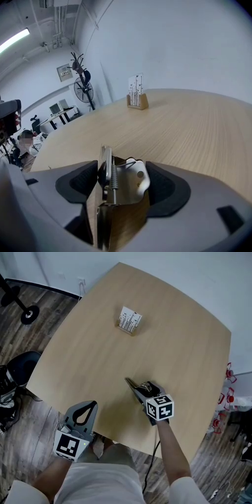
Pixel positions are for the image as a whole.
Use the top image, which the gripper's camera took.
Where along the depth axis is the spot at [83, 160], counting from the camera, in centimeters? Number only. 14.5
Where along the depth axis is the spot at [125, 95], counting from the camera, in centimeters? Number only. 114.8
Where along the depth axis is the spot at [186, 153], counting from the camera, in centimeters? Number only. 10.7
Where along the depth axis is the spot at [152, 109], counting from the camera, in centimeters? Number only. 28.4
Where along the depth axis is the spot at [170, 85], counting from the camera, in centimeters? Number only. 56.7
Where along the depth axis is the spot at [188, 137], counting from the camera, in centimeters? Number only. 12.9
